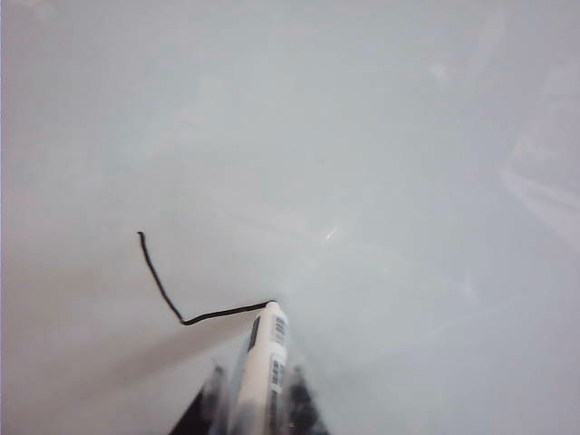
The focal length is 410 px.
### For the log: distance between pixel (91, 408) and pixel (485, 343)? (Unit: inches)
8.0 inches.

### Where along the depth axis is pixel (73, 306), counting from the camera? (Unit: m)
0.211 meters.

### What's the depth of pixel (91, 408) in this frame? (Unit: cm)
22.5 centimeters.

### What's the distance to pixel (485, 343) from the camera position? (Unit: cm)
17.3 centimeters.

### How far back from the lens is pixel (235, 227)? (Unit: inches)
7.2 inches.

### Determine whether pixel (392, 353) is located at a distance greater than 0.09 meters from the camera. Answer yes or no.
Yes.

